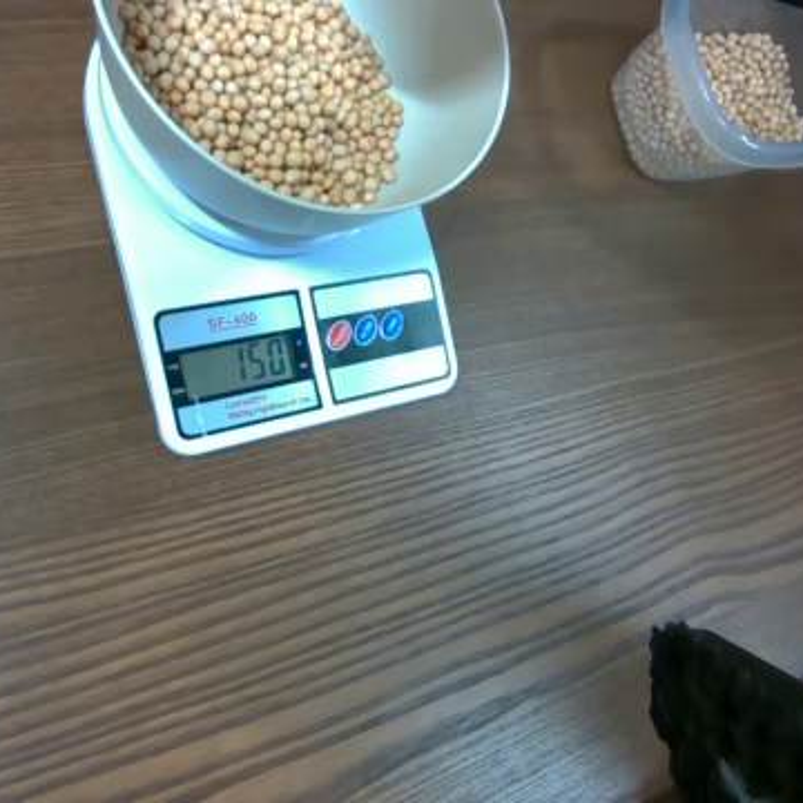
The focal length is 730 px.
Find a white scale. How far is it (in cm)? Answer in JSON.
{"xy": [295, 331], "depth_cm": 32.8}
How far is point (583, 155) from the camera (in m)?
0.448
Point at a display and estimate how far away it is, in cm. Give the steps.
Position in the image: (239, 366)
Edges: (183, 378), (290, 356)
Span in the image = sqrt((290 - 183)^2 + (378 - 356)^2) = 109 px
Physical span: about 4.9 cm
Distance from the camera = focal length * physical span / span in the image = 730 * 4.9 / 109 = 32.8 cm
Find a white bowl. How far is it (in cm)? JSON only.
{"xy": [438, 36], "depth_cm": 32.1}
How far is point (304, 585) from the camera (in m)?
0.329
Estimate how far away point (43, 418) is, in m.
0.298
